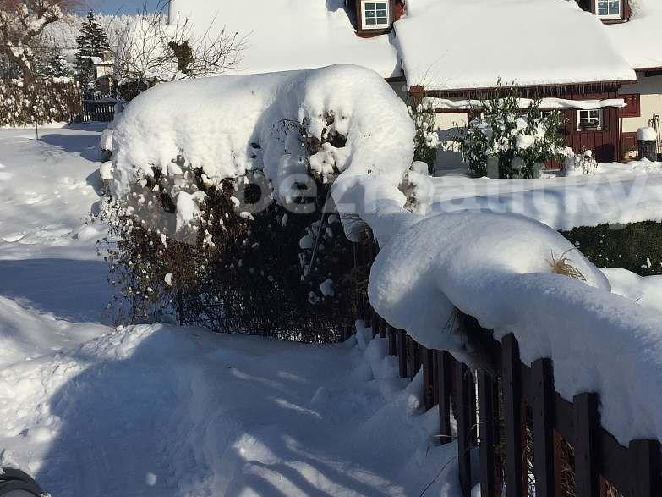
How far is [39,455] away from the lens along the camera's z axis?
5.47 metres

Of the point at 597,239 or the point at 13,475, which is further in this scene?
the point at 597,239

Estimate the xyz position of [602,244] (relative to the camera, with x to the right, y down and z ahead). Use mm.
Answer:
(3304, -52, 8634)

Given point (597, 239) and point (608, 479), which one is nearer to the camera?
point (608, 479)

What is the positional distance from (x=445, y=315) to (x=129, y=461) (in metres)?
3.22

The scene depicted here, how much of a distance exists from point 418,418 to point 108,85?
39.0 m

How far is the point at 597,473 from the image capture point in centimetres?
202

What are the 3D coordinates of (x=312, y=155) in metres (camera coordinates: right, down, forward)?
(-0.16, -0.82, 6.32)

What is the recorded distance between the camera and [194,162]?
7.00 metres

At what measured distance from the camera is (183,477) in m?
4.88

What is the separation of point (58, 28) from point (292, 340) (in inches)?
2507

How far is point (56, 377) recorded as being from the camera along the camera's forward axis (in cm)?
648

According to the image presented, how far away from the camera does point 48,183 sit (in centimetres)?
1935

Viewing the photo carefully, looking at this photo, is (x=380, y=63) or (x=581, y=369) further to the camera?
(x=380, y=63)

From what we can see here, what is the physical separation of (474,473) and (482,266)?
1195 millimetres

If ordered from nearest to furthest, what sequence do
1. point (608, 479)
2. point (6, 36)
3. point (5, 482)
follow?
point (608, 479)
point (5, 482)
point (6, 36)

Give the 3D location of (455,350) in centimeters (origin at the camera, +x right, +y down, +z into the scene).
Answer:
(50, 41, 294)

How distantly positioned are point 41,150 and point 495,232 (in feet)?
79.1

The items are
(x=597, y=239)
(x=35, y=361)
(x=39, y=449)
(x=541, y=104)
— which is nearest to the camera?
(x=39, y=449)

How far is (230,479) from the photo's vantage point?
4.27 m

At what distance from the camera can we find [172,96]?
723 centimetres

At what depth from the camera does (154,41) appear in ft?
56.9

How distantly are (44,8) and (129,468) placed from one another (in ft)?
133
